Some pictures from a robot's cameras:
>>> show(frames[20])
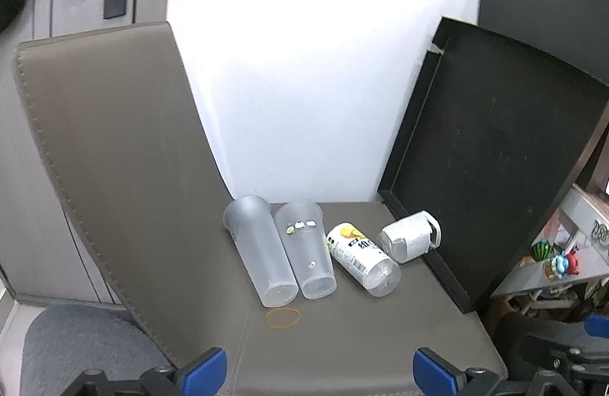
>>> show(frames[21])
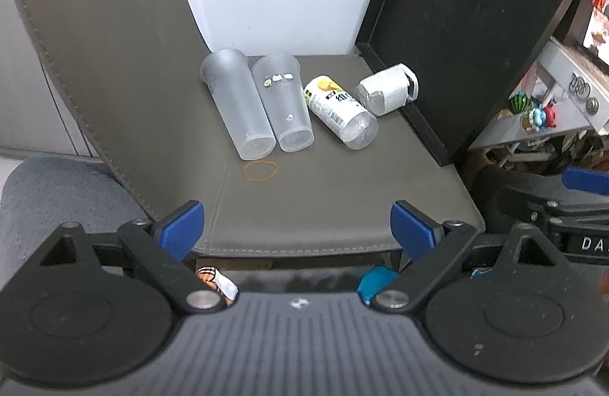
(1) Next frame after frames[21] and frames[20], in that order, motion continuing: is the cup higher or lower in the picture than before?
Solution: Lower
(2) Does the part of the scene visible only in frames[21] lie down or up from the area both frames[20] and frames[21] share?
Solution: Down
